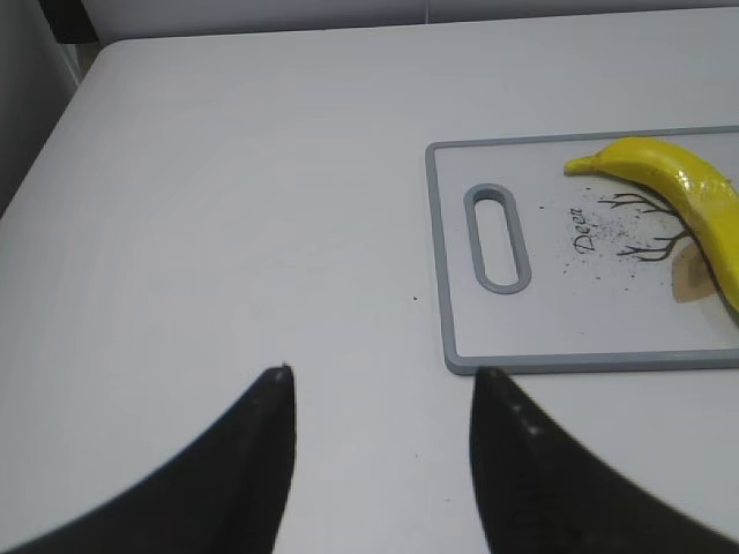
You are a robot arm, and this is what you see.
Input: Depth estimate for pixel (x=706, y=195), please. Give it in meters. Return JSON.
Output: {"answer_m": 0.408}
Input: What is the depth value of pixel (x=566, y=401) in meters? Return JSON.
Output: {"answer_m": 0.354}
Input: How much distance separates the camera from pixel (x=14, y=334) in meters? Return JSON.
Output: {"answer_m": 0.411}
